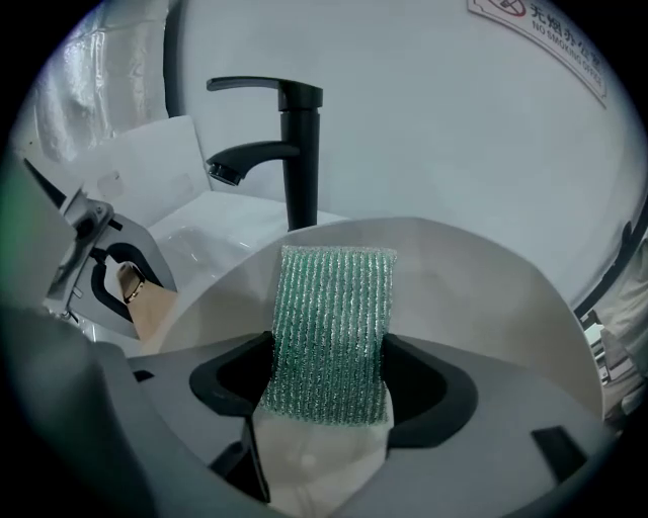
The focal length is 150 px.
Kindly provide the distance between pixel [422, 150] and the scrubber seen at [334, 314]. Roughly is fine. About 0.23 m.
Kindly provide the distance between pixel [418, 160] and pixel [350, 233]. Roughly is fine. About 0.16 m.
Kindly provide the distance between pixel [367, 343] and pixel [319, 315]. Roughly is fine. About 0.03 m.
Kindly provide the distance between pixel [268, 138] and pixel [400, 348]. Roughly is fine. About 0.33 m.
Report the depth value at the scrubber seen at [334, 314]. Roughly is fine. Approximately 0.09 m.
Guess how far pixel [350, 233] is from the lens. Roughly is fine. It's about 0.12 m away.
